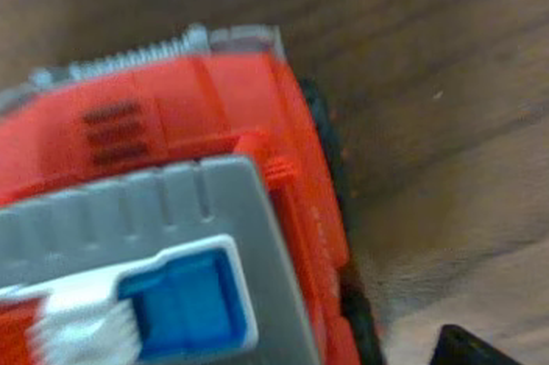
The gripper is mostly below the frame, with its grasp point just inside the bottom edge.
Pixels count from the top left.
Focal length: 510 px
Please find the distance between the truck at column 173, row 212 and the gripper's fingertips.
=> around 4.6 cm
